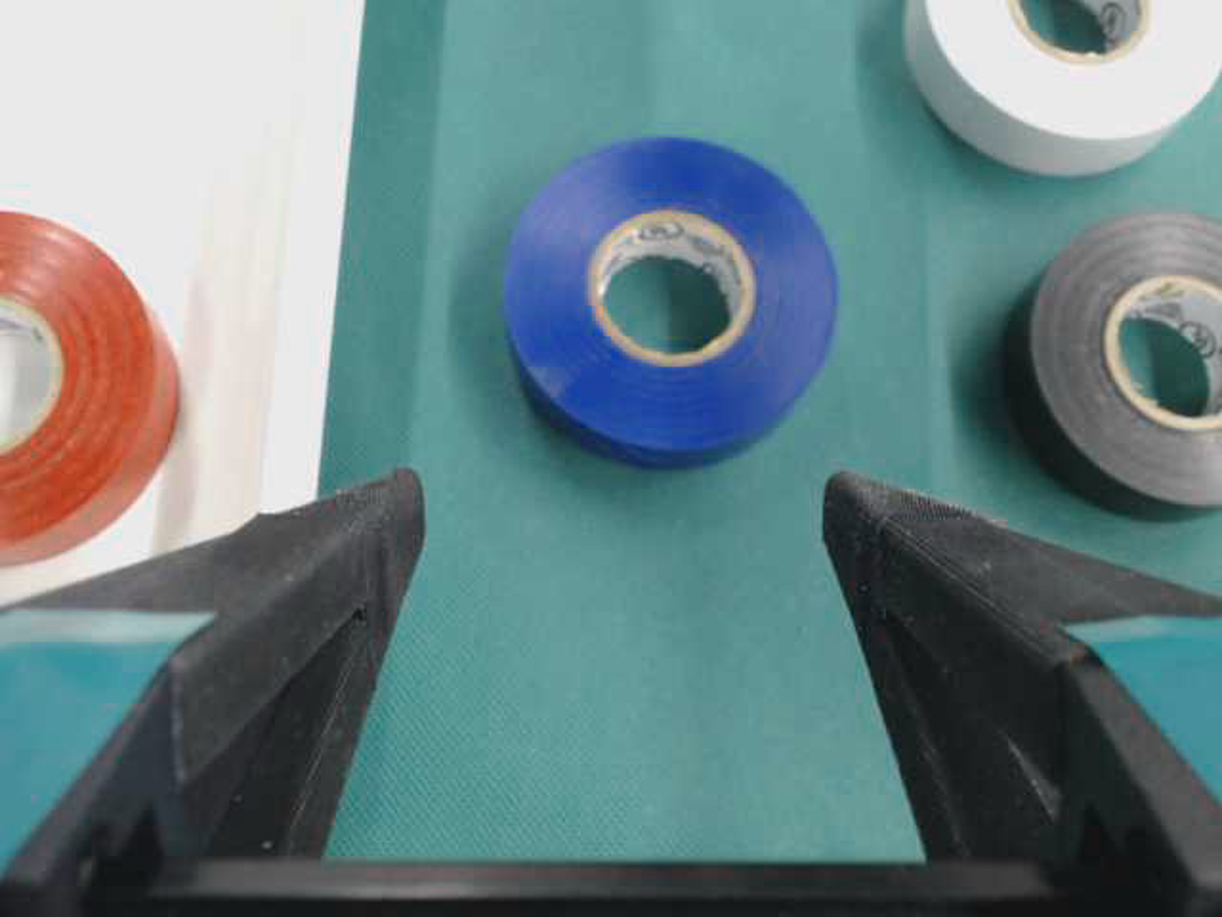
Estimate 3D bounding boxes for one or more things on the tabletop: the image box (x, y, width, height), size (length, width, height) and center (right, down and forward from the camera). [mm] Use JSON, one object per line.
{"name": "blue tape roll", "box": [504, 138, 332, 328], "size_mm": [74, 71, 17], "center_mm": [13, -33, 274]}

